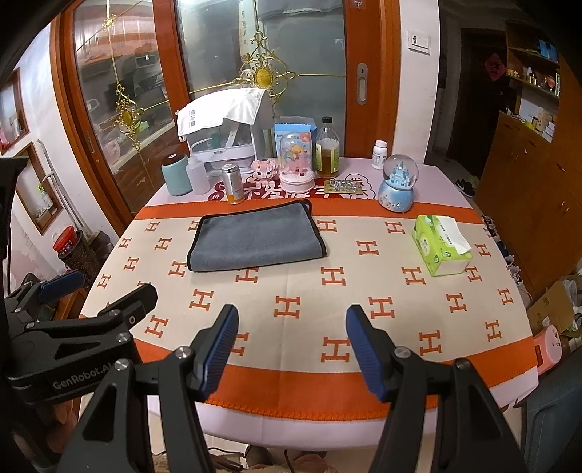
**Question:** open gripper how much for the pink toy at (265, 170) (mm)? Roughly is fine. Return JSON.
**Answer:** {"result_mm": 79}

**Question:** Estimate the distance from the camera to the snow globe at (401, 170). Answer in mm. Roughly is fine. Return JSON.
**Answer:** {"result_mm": 495}

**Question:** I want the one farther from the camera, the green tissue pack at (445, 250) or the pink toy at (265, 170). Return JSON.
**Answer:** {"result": "pink toy"}

